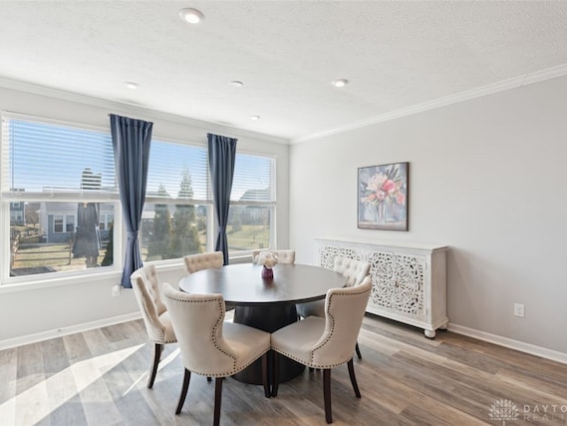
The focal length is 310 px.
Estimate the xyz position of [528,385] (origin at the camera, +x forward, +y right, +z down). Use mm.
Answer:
(2404, 1916, 1348)

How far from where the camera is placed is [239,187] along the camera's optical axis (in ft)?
16.4

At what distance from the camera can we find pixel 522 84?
2969 mm

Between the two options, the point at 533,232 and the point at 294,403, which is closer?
the point at 294,403

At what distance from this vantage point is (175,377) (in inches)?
98.0

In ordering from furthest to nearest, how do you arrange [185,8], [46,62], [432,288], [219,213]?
[219,213] → [432,288] → [46,62] → [185,8]

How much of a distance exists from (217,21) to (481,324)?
375 centimetres

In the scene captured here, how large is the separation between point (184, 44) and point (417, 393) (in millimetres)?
3177

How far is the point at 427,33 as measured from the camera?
7.21 ft

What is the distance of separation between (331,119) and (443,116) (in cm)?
140

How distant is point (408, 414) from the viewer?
2.06 m

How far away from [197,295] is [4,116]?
9.64 feet

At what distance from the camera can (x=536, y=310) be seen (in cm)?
292

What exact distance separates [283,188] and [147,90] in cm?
283

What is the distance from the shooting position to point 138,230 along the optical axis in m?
3.74

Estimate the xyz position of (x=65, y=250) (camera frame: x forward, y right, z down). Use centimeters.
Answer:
(342, -246, 43)

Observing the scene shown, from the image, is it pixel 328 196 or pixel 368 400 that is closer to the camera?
pixel 368 400

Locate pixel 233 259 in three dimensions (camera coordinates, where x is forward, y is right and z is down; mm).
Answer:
(4884, -801, 750)

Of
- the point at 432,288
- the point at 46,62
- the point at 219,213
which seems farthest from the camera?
the point at 219,213

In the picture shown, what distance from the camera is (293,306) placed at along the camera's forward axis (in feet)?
9.08

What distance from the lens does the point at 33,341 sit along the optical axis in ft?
10.2

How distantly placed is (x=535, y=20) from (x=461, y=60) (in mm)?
572

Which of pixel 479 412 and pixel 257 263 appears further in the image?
pixel 257 263
